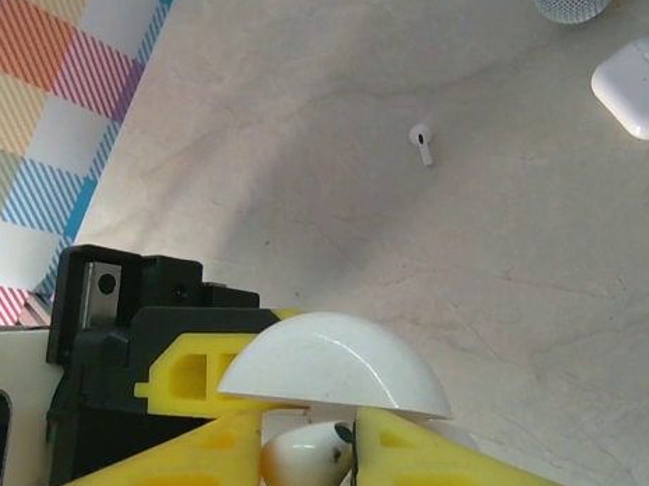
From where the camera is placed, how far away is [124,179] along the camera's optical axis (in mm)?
652

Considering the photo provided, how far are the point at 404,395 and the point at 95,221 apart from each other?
654 millimetres

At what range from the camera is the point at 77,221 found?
2.464 ft

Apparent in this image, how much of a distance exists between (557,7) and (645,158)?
0.357 feet

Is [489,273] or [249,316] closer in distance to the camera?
[249,316]

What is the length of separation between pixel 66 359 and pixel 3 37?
61.1 centimetres

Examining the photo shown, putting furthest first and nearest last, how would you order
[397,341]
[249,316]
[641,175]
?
1. [641,175]
2. [249,316]
3. [397,341]

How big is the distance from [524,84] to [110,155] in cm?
51.1

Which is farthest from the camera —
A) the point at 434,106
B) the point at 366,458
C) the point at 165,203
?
the point at 165,203

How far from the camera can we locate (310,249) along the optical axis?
459 millimetres

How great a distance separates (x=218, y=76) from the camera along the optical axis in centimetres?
58.7

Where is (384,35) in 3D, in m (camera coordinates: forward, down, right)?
(0.461, -0.175, 0.050)

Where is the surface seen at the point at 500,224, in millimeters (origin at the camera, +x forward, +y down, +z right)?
(367, -12, 116)

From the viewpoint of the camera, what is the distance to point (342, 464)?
88 mm

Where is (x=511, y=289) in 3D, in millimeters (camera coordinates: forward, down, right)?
(354, 30, 118)

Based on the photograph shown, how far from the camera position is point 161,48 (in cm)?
67.0

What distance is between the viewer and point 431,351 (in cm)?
37.6

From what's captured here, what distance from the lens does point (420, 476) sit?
7.1 cm

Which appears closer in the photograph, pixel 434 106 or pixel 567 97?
pixel 567 97

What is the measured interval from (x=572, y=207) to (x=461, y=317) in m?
0.098

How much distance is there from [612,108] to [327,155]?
0.219 meters

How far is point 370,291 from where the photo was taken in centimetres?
41.5

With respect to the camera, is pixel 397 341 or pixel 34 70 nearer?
pixel 397 341
